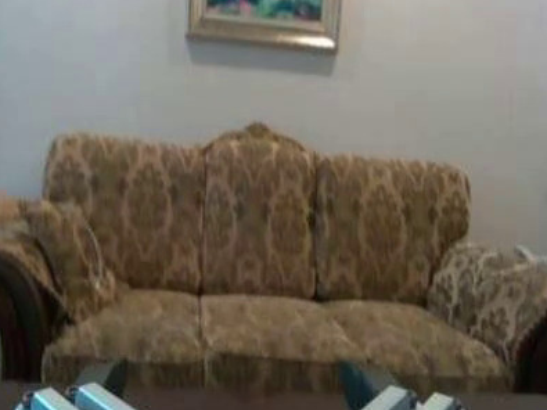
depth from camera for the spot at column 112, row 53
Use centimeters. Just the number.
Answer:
220.0
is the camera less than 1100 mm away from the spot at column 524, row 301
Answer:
no
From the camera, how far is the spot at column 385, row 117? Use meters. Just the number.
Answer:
2.487
